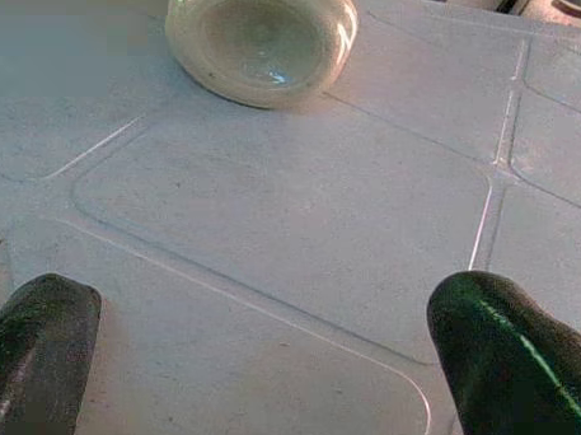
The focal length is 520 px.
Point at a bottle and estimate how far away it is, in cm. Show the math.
Pixel: (263, 41)
Endpoints: (168, 41), (352, 41)
Size in the image = 352 - 168 = 184 px
True size ≈ 6.2 cm
Distance from the camera = focal length · true size / size in the image = 520 · 6.2 / 184 = 17.5 cm
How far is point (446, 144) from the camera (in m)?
0.19
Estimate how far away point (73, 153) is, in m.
0.14
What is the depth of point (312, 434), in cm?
10.1
